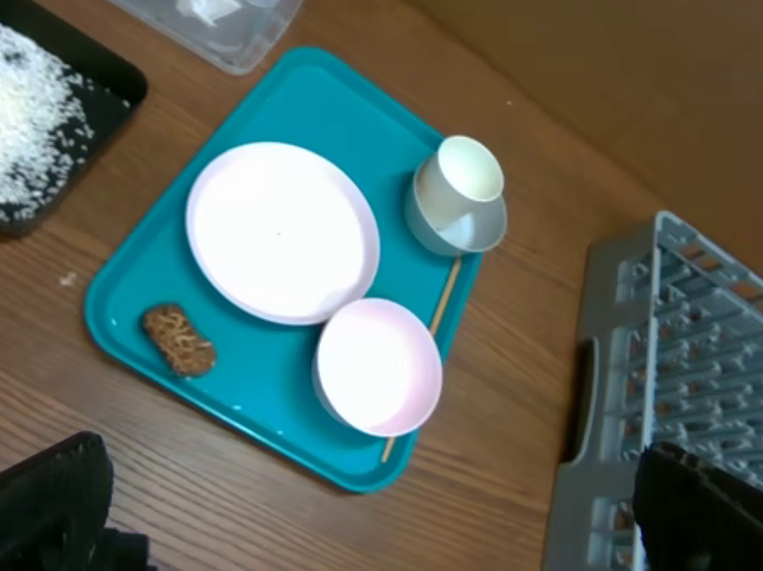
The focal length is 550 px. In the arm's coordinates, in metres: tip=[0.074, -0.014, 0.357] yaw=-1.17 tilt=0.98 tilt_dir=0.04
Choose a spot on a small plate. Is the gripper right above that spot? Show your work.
Small plate: pixel (281, 225)
Going straight down, the gripper lands at: (130, 504)
Gap right in the image ≈ 0.088 m
Gap up in the image ≈ 0.248 m
Image right, in the arm's axes = (cos(yaw), sin(yaw)) = (cos(-1.17), sin(-1.17)) = (0.390, -0.921)
Image up, in the arm's axes = (-sin(yaw), cos(yaw)) = (0.921, 0.390)
Move = gap right × image right + gap up × image up = 0.088 × (0.390, -0.921) + 0.248 × (0.921, 0.390) = (0.263, 0.016) m
Target = tip + move = (0.074, -0.014) + (0.263, 0.016) = (0.337, 0.002) m
Distance to move = √(0.263² + 0.016²) = 0.263 m
Lined up (within 0.02 m)? 0.263 ≥ 0.02, so no
